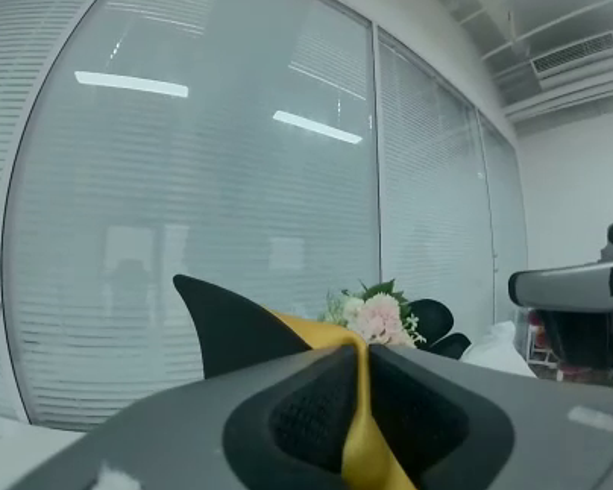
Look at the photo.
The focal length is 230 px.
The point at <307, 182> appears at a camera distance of 67 cm.
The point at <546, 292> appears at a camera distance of 10 cm.
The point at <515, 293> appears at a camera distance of 11 cm.
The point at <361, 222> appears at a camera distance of 74 cm.
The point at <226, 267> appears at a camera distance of 57 cm.
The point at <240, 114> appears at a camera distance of 59 cm.
